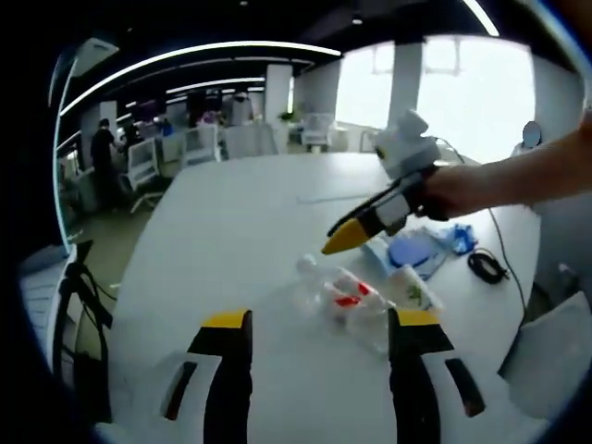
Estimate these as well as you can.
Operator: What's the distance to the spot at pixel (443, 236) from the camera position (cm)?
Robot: 39.7
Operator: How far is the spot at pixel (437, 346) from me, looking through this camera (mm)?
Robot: 62
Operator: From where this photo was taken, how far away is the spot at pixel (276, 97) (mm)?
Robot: 4544
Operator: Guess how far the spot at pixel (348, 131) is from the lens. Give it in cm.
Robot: 328.6
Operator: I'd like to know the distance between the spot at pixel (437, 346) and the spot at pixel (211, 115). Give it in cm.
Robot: 348.7
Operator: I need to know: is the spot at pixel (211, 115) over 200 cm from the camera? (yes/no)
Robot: yes
